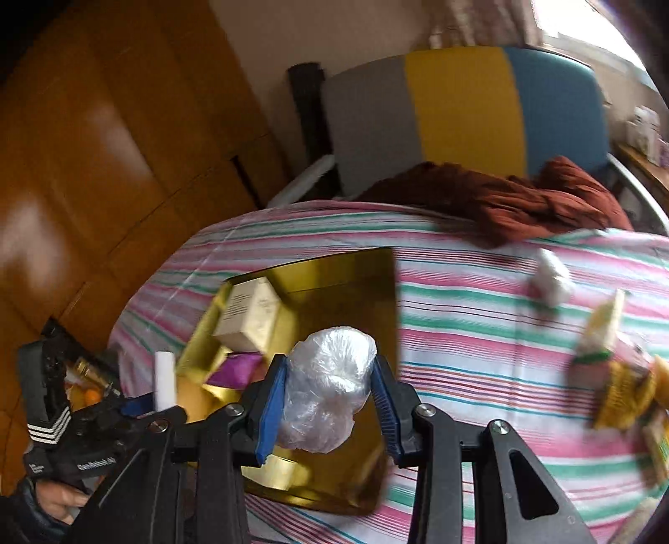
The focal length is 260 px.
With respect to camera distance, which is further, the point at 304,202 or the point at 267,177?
the point at 267,177

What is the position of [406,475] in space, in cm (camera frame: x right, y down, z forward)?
(6.5, 15.3, 16.8)

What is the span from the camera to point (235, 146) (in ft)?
3.641

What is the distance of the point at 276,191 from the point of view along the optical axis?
4.578 ft

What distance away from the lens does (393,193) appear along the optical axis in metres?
0.577

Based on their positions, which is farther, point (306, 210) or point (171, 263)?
point (171, 263)

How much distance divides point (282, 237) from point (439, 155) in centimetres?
65.3

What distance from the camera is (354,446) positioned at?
0.677 ft

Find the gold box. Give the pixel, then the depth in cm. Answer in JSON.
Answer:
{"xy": [343, 285], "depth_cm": 36.3}

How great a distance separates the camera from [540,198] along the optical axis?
11.18 inches

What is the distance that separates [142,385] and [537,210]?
745mm

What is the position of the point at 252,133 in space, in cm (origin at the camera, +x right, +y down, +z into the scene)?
(-41.8, -87.5, 118.0)

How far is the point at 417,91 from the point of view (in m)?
0.652

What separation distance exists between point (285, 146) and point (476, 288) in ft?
4.815

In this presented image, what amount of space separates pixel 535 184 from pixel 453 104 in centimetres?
40.8

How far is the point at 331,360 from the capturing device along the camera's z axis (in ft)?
0.357

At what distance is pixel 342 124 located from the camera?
882 mm

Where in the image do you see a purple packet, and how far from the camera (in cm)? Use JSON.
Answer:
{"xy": [238, 368], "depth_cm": 28.0}

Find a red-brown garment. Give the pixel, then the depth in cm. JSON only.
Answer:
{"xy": [501, 196], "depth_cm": 29.9}

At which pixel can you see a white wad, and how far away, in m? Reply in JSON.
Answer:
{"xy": [549, 278], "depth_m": 0.214}

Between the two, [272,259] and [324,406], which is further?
[272,259]
